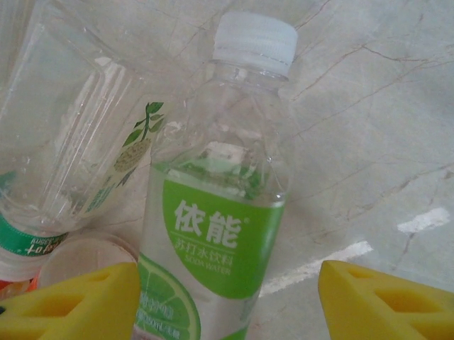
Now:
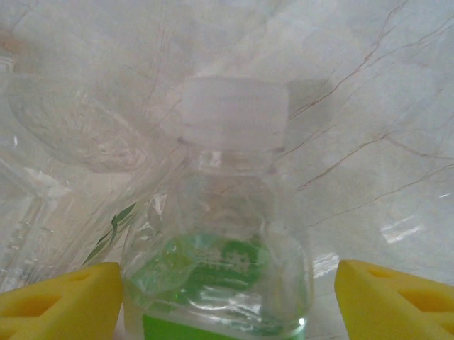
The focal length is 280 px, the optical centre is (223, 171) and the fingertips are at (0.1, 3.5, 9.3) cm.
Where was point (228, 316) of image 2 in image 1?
[225, 182]
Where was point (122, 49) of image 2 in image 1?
out of view
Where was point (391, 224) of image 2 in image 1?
[372, 124]
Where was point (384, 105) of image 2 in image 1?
[361, 19]
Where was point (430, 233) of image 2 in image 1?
[406, 129]
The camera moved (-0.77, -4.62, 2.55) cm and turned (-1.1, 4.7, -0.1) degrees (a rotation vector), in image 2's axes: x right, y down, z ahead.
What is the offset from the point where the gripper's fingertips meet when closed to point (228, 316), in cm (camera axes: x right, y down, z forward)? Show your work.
Same point in image 1: (225, 182)
Lens distortion: small
Without the rotation = (225, 182) rotated by (1.1, -4.7, 0.1) degrees = (202, 177)
Disparity in y = 177 − 316 = -139 px
Pixels from centre = 177 − 171 = 6 px
Depth = (focal length × move down − pixels from centre × move ahead) ÷ disparity = (280 × (-4.62) − 6 × 2.55) ÷ (-139) = (-1293.6 − 15.3) ÷ (-139) = -1308.9 ÷ (-139) = 9.4 cm
Right of the camera = (x − centre x) × depth ÷ focal length = (228 − 223) × 9.4 ÷ 280 = 0.2 cm
Down from the camera = (y − centre y) × depth ÷ focal length = (316 − 171) × 9.4 ÷ 280 = 4.9 cm
Offset = (right, down, depth) − fingertips = (0.2, 4.9, 9.4) − (0.1, 3.5, 9.3) = (0.1, 1.4, 0.1) cm
Would closing now pinch that exact spot? maybe
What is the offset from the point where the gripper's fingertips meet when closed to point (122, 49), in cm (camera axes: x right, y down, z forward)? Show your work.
Same point in image 1: out of view, so can't triangulate
Depth ≈ 11.9 cm
Right of the camera = (x − centre x) × depth ÷ focal length = (122 − 223) × 11.9 ÷ 280 = -4.3 cm
Down from the camera = (y − centre y) × depth ÷ focal length = (49 − 171) × 11.9 ÷ 280 = -5.2 cm
Offset = (right, down, depth) − fingertips = (-4.3, -5.2, 11.9) − (0.1, 3.5, 9.3) = (-4.4, -8.7, 2.6) cm
Would closing now pinch that exact spot? no
